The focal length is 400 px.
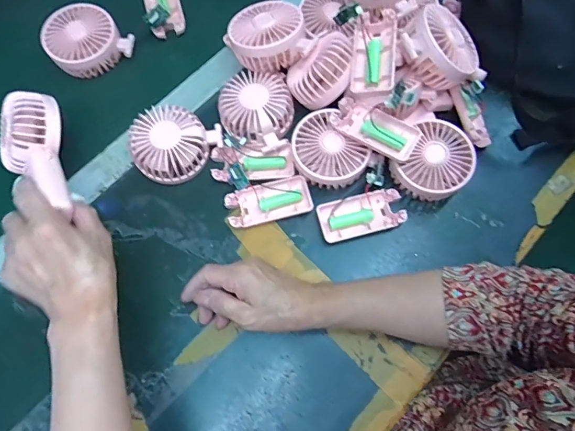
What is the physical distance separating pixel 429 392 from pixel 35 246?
403 millimetres

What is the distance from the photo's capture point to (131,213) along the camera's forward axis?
46.5 centimetres

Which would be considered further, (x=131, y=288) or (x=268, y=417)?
(x=131, y=288)

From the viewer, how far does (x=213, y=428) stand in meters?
0.393

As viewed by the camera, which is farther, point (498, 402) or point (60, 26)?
point (60, 26)

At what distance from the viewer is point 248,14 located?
0.470 meters

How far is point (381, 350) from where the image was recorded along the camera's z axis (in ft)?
1.348

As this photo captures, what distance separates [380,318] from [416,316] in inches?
1.27

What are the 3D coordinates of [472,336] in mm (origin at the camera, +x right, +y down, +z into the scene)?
(168, 110, 365)

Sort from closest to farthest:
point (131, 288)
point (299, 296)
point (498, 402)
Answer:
1. point (498, 402)
2. point (299, 296)
3. point (131, 288)

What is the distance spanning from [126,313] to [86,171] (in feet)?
0.573

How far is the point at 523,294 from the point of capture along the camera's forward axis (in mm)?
357

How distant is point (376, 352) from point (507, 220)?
0.211m

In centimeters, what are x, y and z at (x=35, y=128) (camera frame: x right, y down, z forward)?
(-25.8, -8.9, 41.3)

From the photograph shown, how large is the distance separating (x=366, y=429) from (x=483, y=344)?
0.449ft

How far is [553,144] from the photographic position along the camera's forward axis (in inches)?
18.16

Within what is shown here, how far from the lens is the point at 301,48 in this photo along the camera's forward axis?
1.481ft

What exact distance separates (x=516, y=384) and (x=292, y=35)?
395mm

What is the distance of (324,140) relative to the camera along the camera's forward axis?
44.3 cm

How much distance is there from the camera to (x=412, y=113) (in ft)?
1.572

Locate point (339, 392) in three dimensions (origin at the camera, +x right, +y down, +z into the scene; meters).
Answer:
(0.052, 0.176, 0.401)

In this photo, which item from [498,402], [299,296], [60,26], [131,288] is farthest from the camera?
[60,26]

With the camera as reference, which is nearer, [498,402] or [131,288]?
[498,402]
